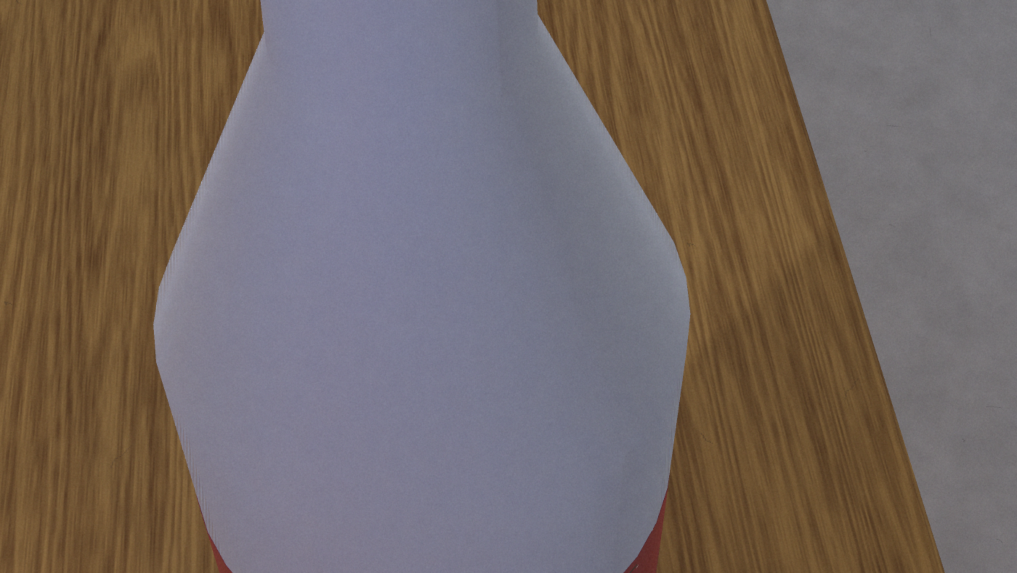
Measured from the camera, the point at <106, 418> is 17.2 inches away.
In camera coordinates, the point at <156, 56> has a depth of 20.8 inches.
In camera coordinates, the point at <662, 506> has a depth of 9.7 inches.
